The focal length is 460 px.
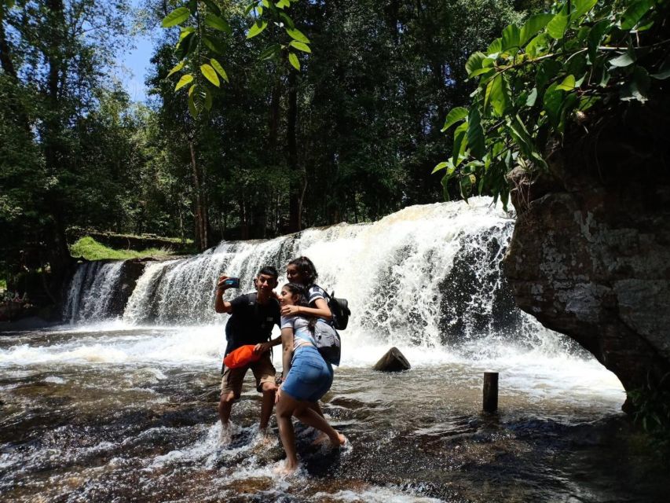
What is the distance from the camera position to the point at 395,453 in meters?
3.80

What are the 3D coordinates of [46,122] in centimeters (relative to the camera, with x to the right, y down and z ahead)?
(-1186, -532, 1894)

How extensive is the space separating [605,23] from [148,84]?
23848mm

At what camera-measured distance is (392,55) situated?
71.7ft

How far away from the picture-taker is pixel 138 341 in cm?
1174

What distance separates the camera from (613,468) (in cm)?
327

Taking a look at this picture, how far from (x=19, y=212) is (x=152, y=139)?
12.7m

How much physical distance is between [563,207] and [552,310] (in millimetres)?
874

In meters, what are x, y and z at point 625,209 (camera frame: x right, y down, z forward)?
(2.12, -0.31, 3.35)

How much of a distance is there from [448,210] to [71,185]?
15.8 m

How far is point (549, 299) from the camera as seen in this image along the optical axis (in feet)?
12.9

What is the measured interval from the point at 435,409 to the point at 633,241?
8.87 ft

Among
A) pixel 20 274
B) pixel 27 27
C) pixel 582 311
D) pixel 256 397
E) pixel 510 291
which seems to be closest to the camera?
pixel 582 311

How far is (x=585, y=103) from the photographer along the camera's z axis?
9.89ft

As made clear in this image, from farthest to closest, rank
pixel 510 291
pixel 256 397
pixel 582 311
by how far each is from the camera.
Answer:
pixel 510 291 > pixel 256 397 > pixel 582 311

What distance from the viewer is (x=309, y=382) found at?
3.33 meters

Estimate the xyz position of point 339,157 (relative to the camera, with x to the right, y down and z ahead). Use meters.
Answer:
(0.23, -4.49, 22.03)

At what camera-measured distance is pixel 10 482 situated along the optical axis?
3.43 meters

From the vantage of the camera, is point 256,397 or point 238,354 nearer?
point 238,354

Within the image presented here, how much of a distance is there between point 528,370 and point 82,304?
18632 mm

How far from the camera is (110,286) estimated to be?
1914 centimetres

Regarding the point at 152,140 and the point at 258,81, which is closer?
the point at 258,81
